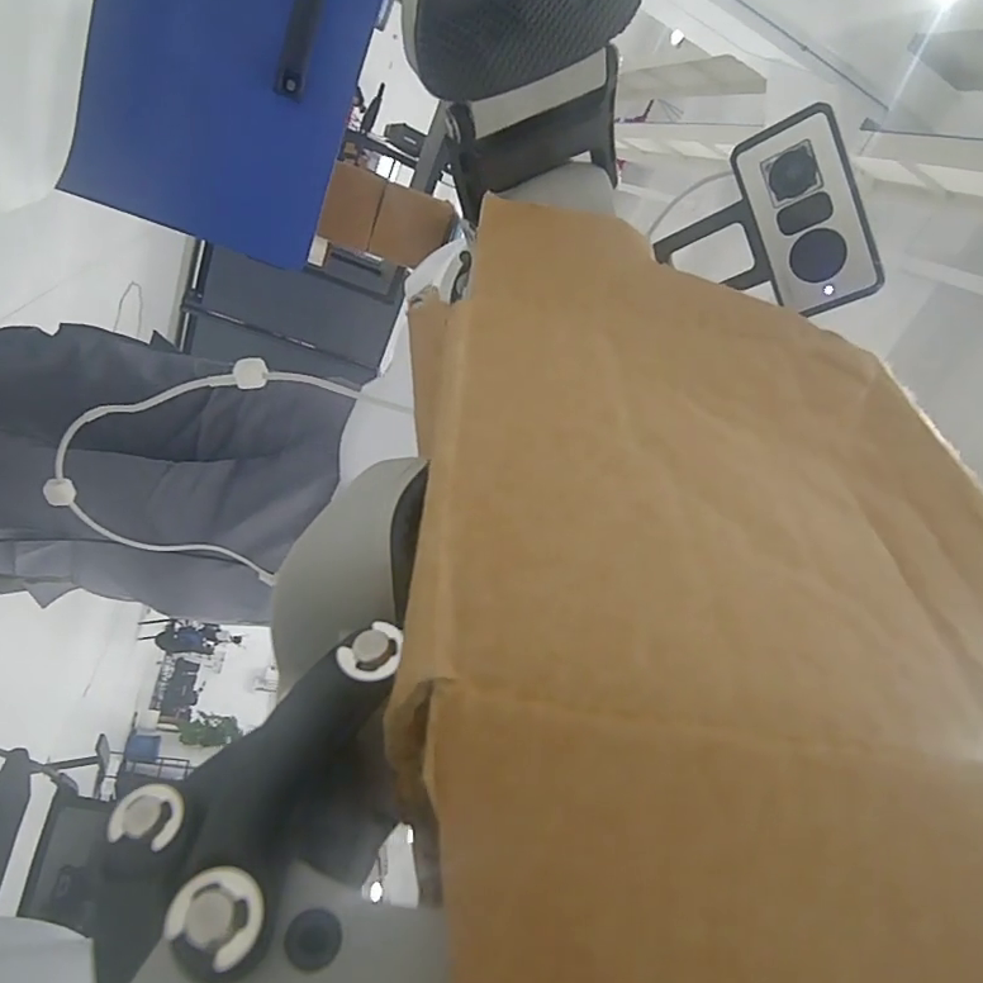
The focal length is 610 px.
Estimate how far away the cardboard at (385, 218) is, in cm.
65.2
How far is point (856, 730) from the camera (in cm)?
6.2
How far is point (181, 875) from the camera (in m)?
0.064
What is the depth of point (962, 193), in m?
4.505
